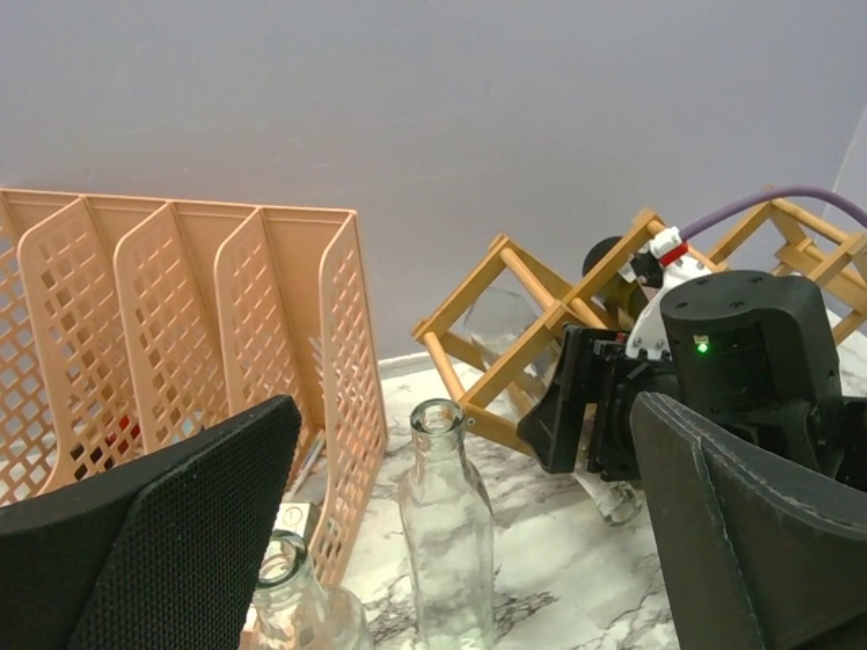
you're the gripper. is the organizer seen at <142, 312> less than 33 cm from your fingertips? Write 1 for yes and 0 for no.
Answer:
0
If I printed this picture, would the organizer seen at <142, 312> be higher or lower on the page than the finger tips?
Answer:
higher
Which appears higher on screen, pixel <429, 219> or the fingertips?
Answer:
pixel <429, 219>
